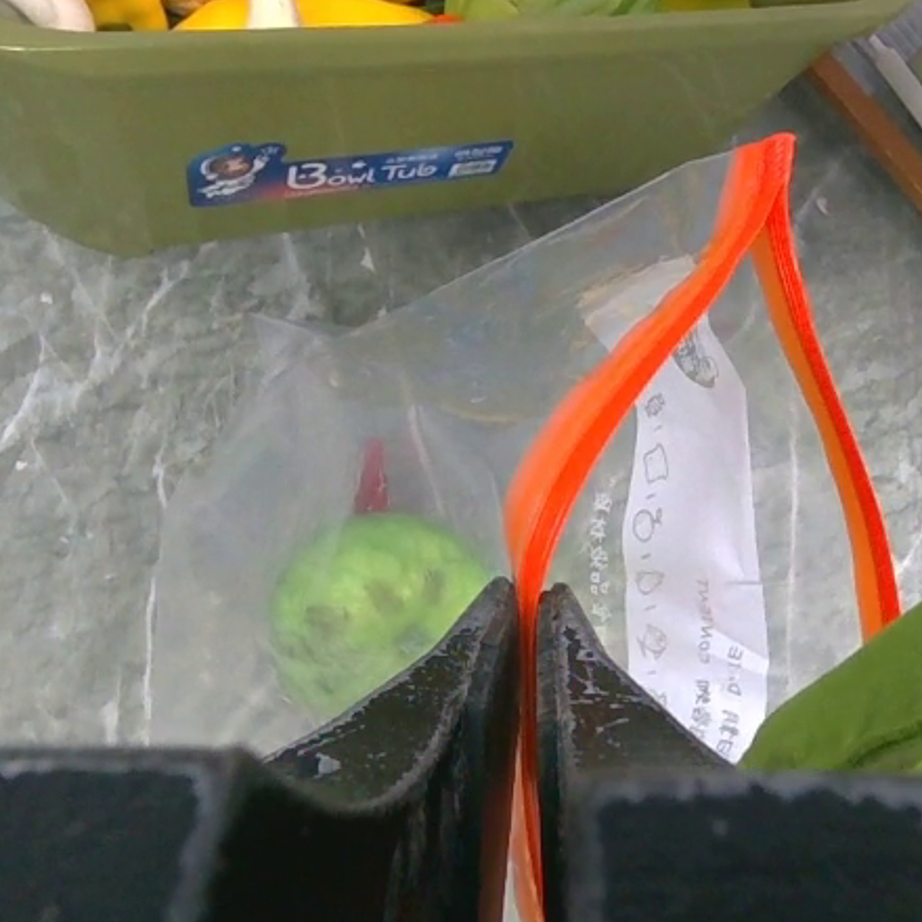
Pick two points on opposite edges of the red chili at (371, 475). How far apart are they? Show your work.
Actual size ≈ 3.1 cm
Edge pixels: (371, 441), (371, 512)
Size in the image = 512 - 441 = 71 px
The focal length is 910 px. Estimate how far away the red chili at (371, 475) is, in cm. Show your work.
Distance from the camera = focal length × actual size / size in the image = 910 × 3.1 / 71 = 39.7 cm
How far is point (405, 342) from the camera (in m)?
0.408
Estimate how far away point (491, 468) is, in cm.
39.2
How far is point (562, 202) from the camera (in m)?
0.454
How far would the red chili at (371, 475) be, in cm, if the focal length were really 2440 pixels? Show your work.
Distance from the camera = focal length × actual size / size in the image = 2440 × 3.1 / 71 = 106.5 cm
